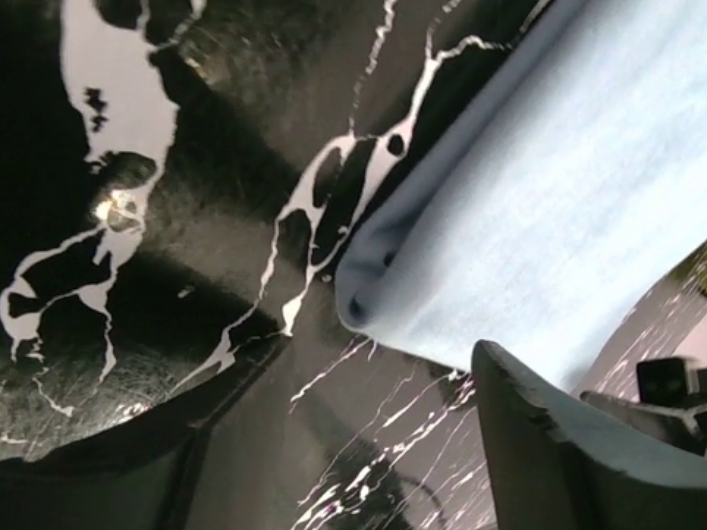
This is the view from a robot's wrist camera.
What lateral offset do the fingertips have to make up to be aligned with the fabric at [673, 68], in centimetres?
Right 9.2 centimetres
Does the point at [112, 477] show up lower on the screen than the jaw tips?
Yes
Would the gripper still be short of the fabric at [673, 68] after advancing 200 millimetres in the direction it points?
No
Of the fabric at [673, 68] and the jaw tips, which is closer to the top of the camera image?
The fabric at [673, 68]
